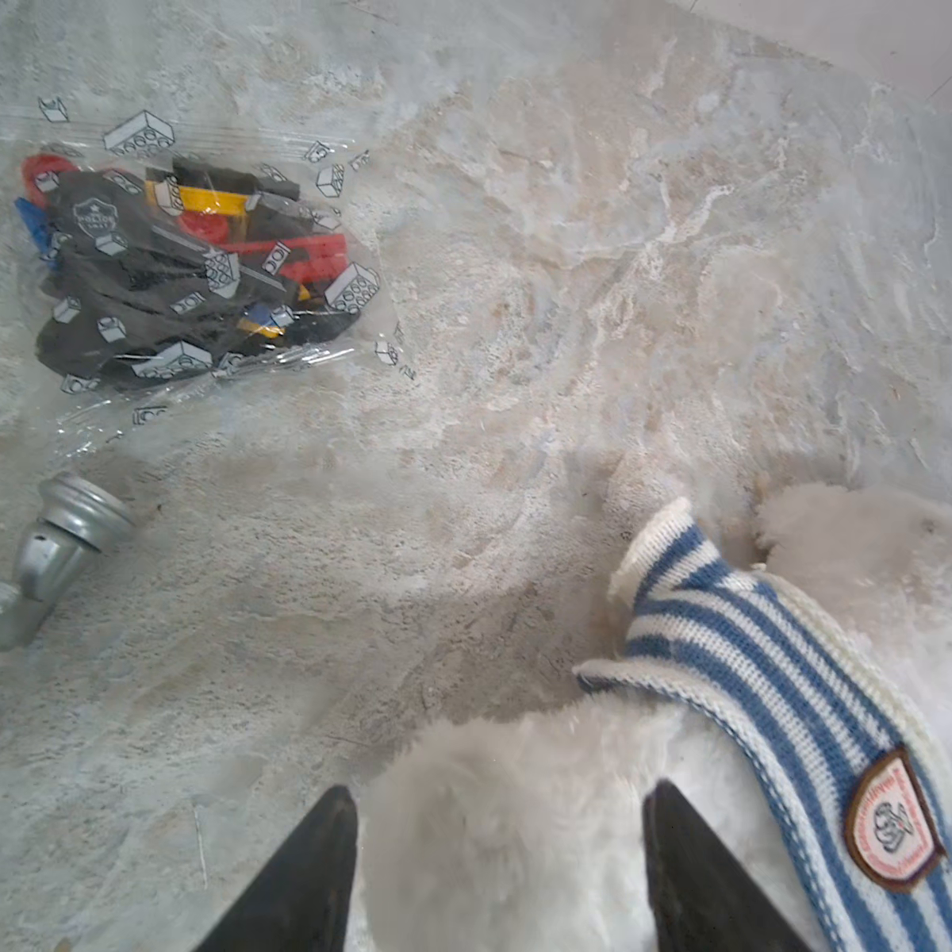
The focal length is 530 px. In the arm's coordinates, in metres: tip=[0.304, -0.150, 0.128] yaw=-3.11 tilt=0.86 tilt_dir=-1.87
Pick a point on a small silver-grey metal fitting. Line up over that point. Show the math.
Small silver-grey metal fitting: at (47, 560)
Where the gripper would land: (379, 757)
Gap right in the picture ≈ -0.107 m
Gap up in the picture ≈ 0.057 m
Picture right, in the arm's axes = (cos(yaw), sin(yaw)) = (cos(-3.11), sin(-3.11)) = (-1.000, -0.032)
Picture up, in the arm's axes = (-sin(yaw), cos(yaw)) = (0.032, -1.000)
Move = gap right * picture right + gap up * picture up = -0.107 * (-1.000, -0.032) + 0.057 * (0.032, -1.000) = (0.109, -0.054) m
Target = tip + move = (0.304, -0.150) + (0.109, -0.054) = (0.413, -0.204) m
Distance to move = sqrt(0.109^2 + (-0.054)^2) = 0.122 m
Already lined up (within 0.02 m)? 0.122 >= 0.02, so no
